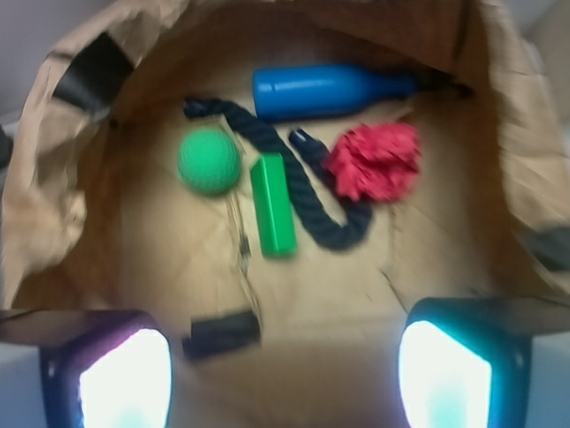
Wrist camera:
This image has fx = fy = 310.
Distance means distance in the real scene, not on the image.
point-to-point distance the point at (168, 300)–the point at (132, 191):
8.2 cm
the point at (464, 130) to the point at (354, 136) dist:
7.9 cm
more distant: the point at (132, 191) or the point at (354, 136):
the point at (132, 191)
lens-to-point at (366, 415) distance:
19.7 cm
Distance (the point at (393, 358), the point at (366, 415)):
4.1 cm
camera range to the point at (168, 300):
20.8 cm
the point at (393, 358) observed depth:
20.3 cm
